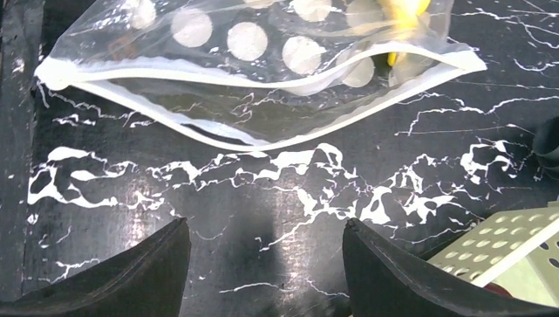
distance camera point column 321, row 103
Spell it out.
Two hundred eighty-one millimetres.

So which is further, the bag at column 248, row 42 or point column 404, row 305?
The bag at column 248, row 42.

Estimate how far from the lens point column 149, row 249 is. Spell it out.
One hundred five millimetres.

